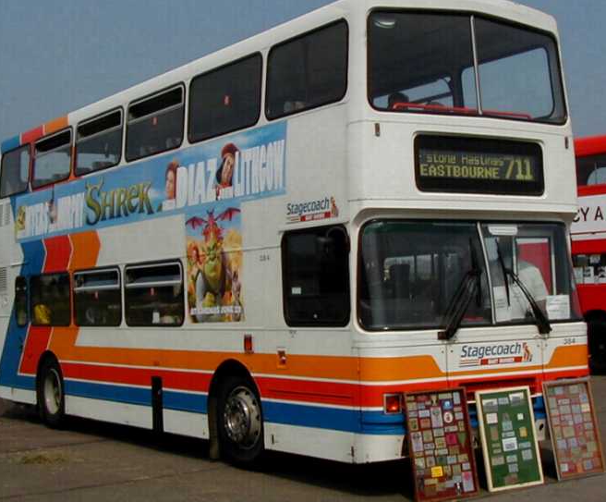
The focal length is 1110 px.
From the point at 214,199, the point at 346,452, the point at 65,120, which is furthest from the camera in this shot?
the point at 65,120

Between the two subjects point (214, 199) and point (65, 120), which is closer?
point (214, 199)

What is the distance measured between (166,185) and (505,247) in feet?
14.5

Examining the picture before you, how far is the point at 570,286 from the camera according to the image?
1085 cm

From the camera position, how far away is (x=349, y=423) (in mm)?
9732

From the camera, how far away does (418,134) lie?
9.93 meters

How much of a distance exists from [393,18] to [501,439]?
3930 millimetres

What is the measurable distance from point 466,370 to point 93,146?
22.8ft

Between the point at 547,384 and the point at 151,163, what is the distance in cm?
556

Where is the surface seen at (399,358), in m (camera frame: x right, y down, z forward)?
(0.83, 0.92, 9.57)

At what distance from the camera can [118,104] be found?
14.3 m

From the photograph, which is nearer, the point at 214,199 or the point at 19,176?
the point at 214,199

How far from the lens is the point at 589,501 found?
9.42 m

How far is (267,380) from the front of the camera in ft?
36.0

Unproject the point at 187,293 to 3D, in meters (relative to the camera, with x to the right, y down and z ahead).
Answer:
(-1.31, 0.48, 12.56)

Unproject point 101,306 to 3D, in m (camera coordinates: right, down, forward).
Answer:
(-2.64, 0.73, 14.56)

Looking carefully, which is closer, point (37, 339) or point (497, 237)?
point (497, 237)

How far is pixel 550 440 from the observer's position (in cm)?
1094

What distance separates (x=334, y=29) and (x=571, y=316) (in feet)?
11.8

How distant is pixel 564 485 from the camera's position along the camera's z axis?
10.2 meters

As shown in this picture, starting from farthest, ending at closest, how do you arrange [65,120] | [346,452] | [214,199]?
1. [65,120]
2. [214,199]
3. [346,452]

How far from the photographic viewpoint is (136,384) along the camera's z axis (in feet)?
44.8

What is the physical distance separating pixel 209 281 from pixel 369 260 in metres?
2.95
